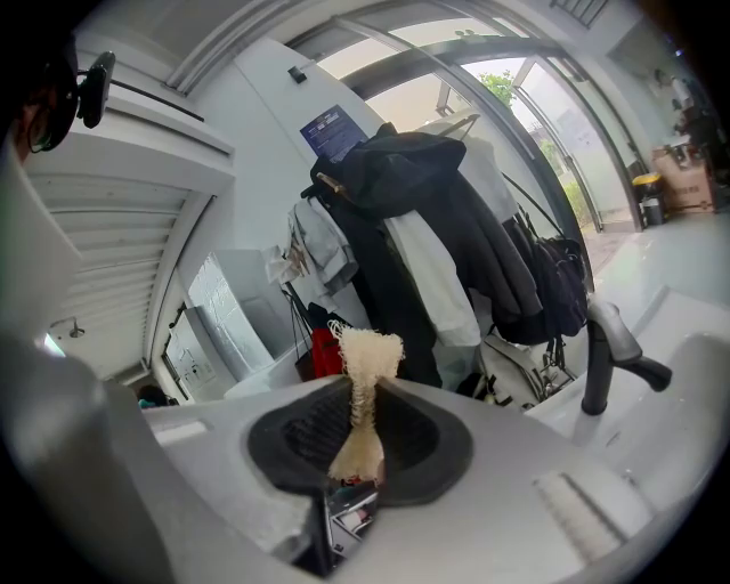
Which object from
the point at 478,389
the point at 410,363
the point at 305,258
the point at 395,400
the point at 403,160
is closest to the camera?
the point at 395,400

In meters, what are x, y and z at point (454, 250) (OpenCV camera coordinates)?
(0.274, -0.129, 0.494)

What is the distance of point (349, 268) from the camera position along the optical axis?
24.76 inches

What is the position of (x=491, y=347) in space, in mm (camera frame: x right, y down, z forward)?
(609, 274, 714)

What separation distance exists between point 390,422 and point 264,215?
130.8 centimetres

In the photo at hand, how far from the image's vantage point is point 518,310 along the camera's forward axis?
0.443m

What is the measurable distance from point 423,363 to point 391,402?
1.750 feet

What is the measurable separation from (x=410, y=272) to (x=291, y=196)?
930 mm

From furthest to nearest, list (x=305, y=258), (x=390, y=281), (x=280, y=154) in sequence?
(x=280, y=154) → (x=305, y=258) → (x=390, y=281)

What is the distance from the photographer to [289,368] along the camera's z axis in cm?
73.7

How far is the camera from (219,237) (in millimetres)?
1123

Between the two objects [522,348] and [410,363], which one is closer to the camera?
[410,363]

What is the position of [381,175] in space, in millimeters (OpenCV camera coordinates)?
(38, -300, 391)

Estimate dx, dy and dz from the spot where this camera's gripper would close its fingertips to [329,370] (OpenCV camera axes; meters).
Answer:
(-0.137, 0.248, 0.509)

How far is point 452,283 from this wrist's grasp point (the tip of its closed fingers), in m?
0.408

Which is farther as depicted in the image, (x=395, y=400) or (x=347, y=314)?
(x=347, y=314)

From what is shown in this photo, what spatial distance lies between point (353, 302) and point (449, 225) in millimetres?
651

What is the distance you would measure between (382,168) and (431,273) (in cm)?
30.3

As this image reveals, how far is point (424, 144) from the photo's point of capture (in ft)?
1.287

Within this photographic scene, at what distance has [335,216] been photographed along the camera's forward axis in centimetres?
60.6

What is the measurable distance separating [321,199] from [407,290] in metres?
0.538

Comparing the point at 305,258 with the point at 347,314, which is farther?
the point at 347,314

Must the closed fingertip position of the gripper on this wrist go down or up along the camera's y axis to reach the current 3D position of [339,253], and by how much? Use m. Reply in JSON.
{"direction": "up", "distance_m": 0.182}

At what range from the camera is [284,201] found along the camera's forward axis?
96.0 cm

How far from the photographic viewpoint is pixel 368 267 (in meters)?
0.525

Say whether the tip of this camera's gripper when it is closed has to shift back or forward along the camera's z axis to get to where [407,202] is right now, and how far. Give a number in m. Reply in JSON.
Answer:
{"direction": "forward", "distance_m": 0.313}

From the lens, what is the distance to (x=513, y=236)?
515 mm
